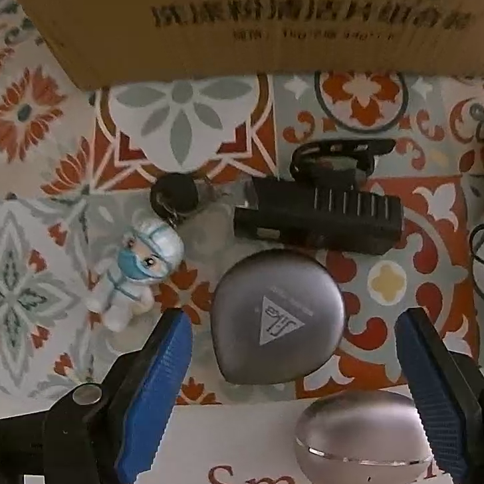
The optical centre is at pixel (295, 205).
Please state where the small masked figurine is relative to the camera as three numbers (x, y, z) in millimetres, using axes x right, y up, z backward.

(-63, -26, -153)

Report x, y, z in millimetres for the key fob, relative to the camera, with axes x right, y up, z backward.

(-53, 9, -179)

